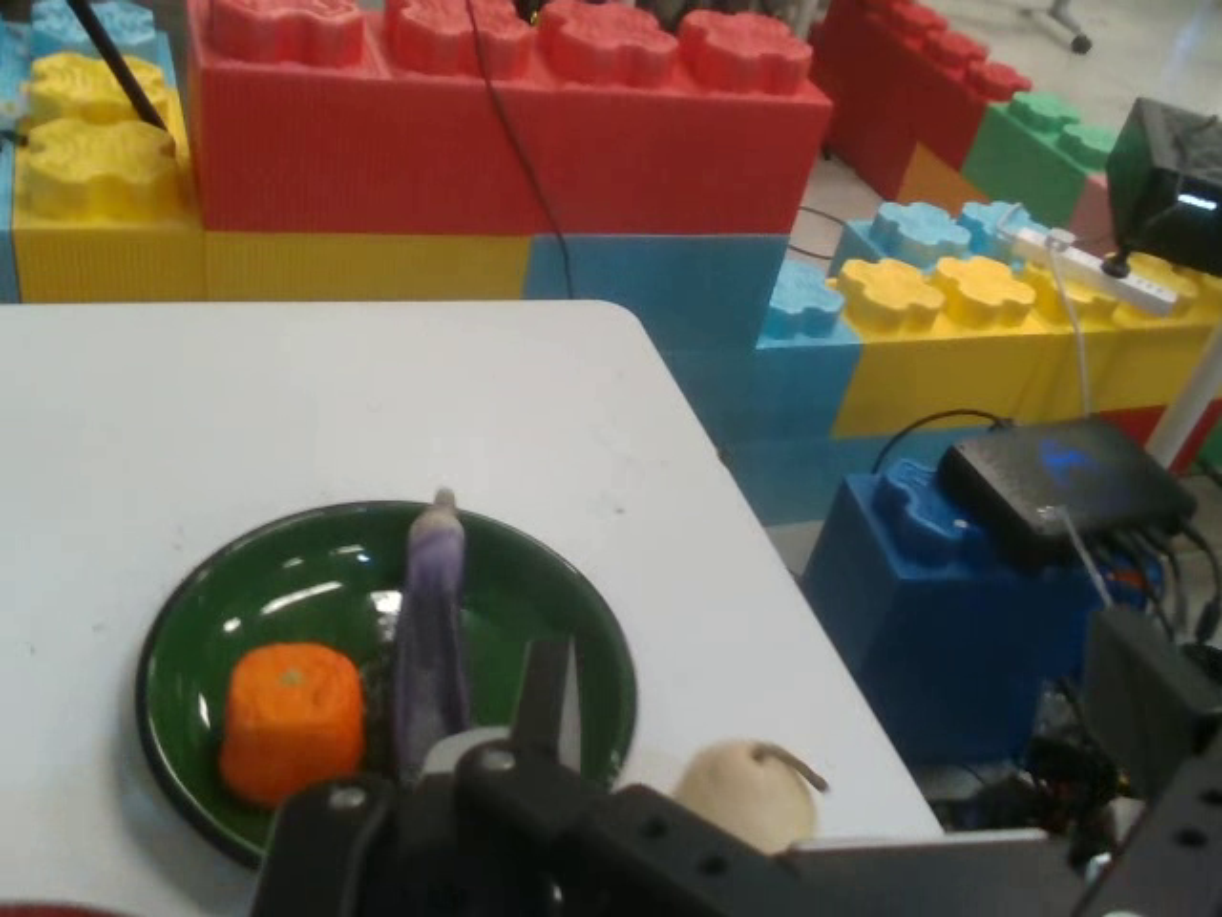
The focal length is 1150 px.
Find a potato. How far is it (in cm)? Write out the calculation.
Pixel: (739, 791)
Opposite edges: (695, 756), (817, 825)
Span in pixels = sqrt((817 - 695)^2 + (825 - 756)^2) = 140 px
True span ≈ 5.6 cm
Depth = focal length * true span / span in pixels = 1150 * 5.6 / 140 = 46.0 cm
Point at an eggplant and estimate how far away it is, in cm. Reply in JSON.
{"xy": [434, 621], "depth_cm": 55.5}
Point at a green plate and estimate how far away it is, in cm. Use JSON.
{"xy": [342, 553], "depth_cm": 60.7}
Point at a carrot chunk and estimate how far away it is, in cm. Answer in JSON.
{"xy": [291, 717], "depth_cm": 48.4}
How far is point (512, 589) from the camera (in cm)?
61.2
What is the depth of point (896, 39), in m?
2.490
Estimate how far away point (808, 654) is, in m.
0.641
